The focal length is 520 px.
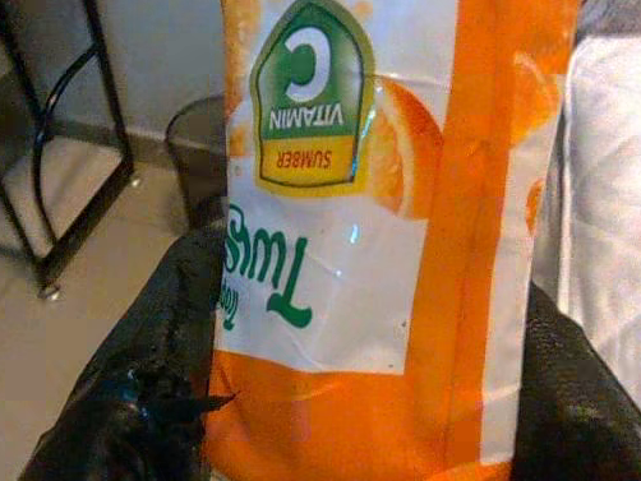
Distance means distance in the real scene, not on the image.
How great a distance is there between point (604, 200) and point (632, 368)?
16.7 centimetres

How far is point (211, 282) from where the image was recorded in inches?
2.99

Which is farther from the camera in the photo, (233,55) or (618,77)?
(618,77)

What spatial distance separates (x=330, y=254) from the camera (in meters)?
0.061

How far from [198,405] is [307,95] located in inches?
1.57

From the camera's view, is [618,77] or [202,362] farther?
[618,77]

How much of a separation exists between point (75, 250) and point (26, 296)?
0.125m

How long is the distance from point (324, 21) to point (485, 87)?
2.0 centimetres

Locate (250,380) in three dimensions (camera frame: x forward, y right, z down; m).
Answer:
(0.066, -0.009, 0.018)

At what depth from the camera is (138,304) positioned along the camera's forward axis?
71 mm

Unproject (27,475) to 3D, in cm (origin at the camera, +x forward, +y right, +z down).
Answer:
(5.6, -3.2, 2.6)

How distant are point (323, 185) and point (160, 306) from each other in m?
0.028

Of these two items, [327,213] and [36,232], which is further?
[36,232]

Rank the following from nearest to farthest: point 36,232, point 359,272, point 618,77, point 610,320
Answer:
point 359,272 → point 610,320 → point 618,77 → point 36,232

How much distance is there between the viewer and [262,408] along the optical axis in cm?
6.5

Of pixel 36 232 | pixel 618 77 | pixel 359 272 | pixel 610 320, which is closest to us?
pixel 359 272

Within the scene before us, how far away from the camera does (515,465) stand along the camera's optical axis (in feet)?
0.212

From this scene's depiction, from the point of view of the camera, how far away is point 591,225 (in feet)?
1.476

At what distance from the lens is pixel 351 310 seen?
0.060 m

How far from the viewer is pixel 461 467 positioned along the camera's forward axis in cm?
6.1

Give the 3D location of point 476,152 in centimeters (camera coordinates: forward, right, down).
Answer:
(5.8, 1.7, -1.0)

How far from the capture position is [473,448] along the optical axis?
0.061 m
